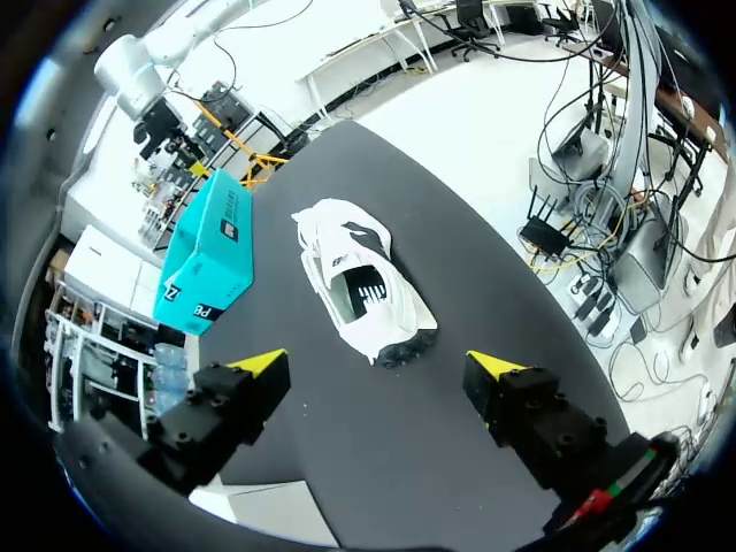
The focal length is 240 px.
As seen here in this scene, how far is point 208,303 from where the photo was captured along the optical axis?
46.3 cm

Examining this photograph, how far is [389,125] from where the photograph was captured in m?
1.880

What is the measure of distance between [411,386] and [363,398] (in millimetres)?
63

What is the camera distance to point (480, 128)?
1.374 m

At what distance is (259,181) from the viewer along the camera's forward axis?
2363 millimetres

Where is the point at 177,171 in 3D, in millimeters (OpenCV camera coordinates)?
(-2236, -1118, 1908)

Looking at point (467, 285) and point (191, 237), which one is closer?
point (467, 285)

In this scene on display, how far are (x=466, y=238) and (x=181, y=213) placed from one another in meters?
3.667

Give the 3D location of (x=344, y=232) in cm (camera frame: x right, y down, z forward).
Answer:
(-3.5, -4.5, 28.6)

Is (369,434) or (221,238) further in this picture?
(221,238)

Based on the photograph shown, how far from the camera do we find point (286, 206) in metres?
0.550

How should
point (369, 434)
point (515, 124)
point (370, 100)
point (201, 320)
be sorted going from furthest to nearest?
point (370, 100) > point (515, 124) > point (201, 320) > point (369, 434)

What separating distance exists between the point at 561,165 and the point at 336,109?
2.867 metres

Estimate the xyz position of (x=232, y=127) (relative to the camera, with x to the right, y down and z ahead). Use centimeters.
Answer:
(-153.6, -155.8, 196.8)

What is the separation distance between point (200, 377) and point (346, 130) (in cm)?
68.3

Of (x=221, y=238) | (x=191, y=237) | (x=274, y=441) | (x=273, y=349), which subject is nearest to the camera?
(x=274, y=441)

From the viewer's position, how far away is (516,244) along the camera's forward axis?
95.7 centimetres

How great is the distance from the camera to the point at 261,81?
1.942 meters

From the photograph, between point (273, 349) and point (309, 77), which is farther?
point (309, 77)

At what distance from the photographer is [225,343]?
455 millimetres

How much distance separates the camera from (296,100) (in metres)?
2.343

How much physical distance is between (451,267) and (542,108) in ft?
6.270

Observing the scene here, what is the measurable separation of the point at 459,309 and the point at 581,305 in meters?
0.754
